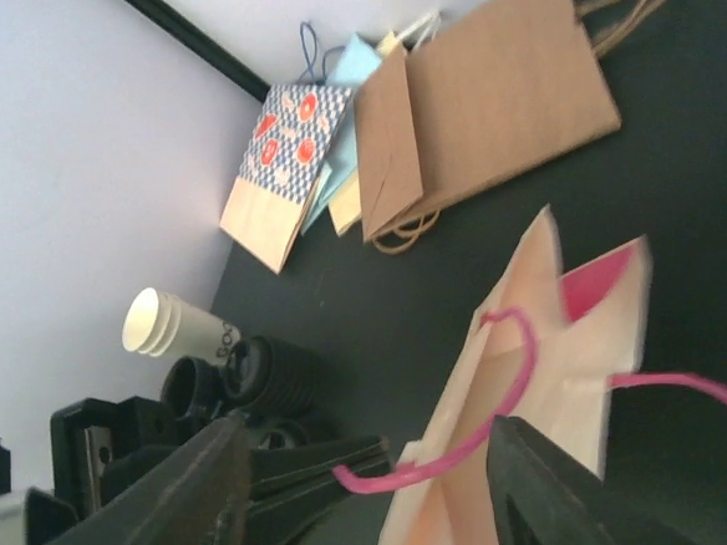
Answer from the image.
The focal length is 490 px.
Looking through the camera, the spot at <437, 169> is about 57 cm away.
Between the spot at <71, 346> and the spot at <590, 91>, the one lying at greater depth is the spot at <71, 346>.
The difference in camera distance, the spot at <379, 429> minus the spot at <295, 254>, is -21 cm.
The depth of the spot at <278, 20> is 78 cm.
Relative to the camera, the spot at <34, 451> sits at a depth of 70 cm.
